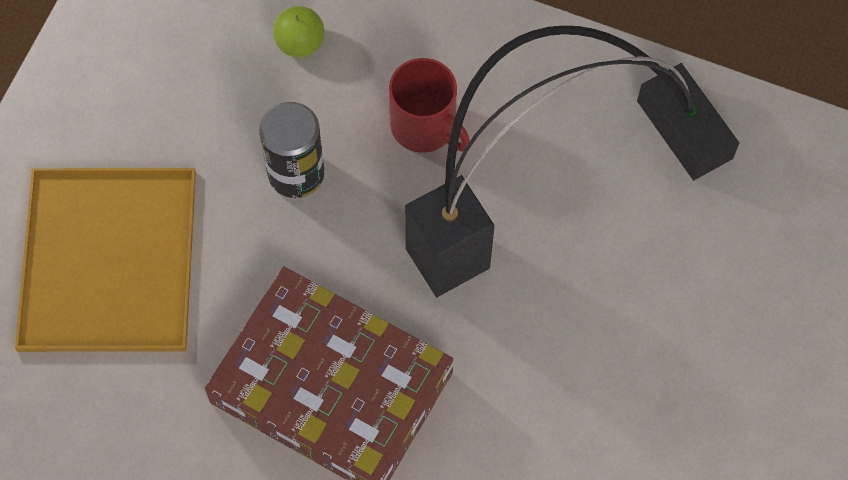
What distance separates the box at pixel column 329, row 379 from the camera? It's about 1.83 m away.
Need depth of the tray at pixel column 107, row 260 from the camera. Approximately 1.93 m.
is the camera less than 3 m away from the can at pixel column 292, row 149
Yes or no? Yes.
